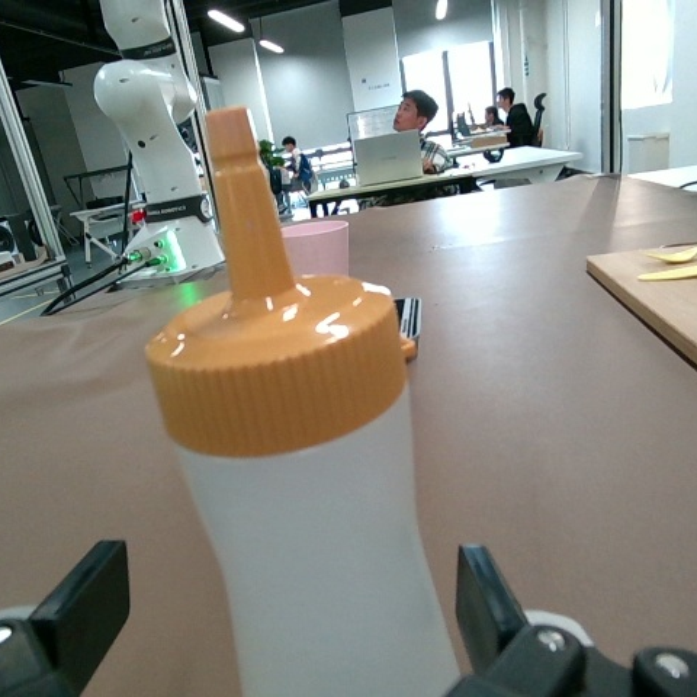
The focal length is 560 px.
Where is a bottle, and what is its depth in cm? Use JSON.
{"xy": [280, 384], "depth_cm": 9.4}
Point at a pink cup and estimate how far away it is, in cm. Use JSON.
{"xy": [317, 246], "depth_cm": 50.9}
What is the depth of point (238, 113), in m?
0.104
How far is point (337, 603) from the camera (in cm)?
11.3
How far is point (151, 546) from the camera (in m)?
0.309
